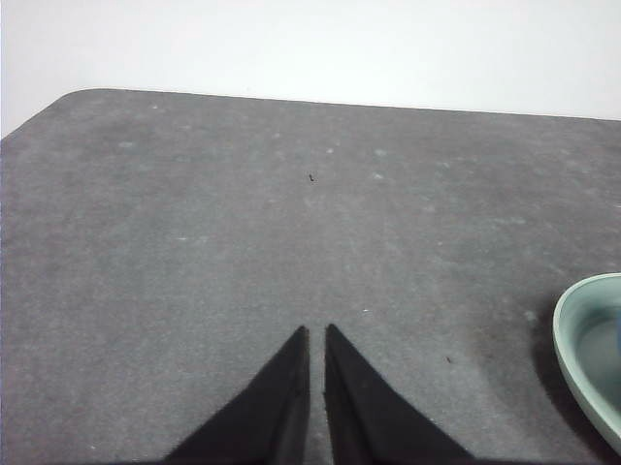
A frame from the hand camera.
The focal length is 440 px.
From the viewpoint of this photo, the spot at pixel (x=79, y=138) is 51.4 centimeters away.
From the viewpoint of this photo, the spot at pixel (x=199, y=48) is 65.7 centimeters away.
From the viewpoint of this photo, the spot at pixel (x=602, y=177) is 54.8 centimeters away.
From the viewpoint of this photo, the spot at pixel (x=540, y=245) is 40.1 centimeters away.
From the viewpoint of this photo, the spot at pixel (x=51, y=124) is 54.1 centimeters away.
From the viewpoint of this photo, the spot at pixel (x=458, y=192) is 48.2 centimeters away.
